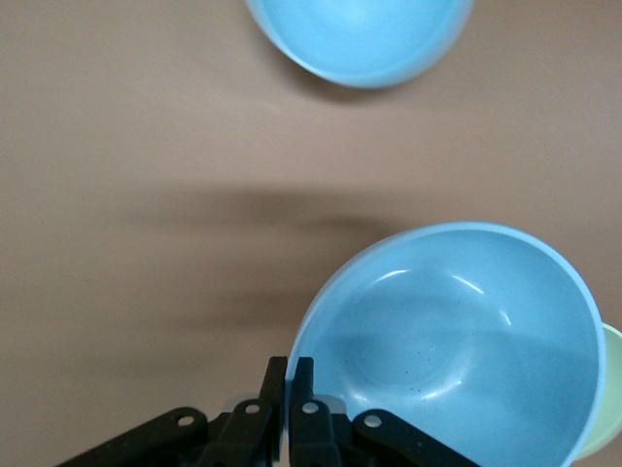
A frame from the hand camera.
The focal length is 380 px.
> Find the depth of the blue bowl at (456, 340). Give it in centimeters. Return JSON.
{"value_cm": 17.8}
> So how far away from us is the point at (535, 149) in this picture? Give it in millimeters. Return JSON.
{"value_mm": 305}
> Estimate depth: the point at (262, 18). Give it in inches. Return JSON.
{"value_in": 8.5}
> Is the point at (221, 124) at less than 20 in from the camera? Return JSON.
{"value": true}
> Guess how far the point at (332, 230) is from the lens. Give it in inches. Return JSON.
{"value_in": 11.9}
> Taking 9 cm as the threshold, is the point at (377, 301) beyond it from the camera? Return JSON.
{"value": true}
